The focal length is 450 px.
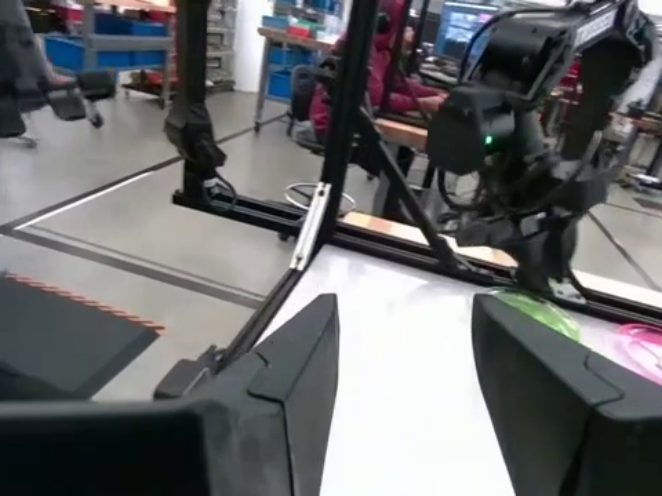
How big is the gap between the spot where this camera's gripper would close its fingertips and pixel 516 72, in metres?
0.396

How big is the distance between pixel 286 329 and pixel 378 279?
62.0 cm

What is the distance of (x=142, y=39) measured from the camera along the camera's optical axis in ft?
14.149

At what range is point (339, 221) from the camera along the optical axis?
0.841 metres

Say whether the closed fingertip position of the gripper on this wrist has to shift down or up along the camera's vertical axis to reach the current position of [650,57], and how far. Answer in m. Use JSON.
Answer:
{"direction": "up", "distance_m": 0.253}

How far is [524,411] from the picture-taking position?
0.253 ft

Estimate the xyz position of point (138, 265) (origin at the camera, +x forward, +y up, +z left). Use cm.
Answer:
(222.5, -8.4, 92.8)

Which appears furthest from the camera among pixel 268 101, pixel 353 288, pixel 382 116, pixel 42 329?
pixel 268 101

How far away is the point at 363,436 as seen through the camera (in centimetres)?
42.5

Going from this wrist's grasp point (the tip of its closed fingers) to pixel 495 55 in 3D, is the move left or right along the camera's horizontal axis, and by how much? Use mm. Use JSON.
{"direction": "right", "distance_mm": 144}

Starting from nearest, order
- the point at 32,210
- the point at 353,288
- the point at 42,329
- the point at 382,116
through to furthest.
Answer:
the point at 353,288, the point at 42,329, the point at 382,116, the point at 32,210

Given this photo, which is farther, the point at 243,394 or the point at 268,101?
the point at 268,101

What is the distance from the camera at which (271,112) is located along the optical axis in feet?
17.342

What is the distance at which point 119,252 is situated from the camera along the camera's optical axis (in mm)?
2303

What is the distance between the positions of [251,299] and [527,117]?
1.815 metres

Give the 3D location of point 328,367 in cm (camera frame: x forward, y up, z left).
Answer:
(9.7, -2.6, 0.0)

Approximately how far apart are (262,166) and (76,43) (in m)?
1.798

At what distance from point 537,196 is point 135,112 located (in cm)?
495.6

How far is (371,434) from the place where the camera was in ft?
1.405

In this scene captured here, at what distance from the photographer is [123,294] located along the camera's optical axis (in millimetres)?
2011

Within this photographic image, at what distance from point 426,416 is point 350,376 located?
9.2 cm

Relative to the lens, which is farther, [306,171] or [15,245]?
[306,171]

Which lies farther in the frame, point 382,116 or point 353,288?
point 382,116

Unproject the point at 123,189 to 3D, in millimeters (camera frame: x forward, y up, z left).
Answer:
(2983, 380, 1341)

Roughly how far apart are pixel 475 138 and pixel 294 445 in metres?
0.384

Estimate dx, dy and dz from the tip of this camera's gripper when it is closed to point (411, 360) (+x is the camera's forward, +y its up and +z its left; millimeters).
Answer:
(428, -118, -80)

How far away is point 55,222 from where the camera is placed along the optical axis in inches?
97.19
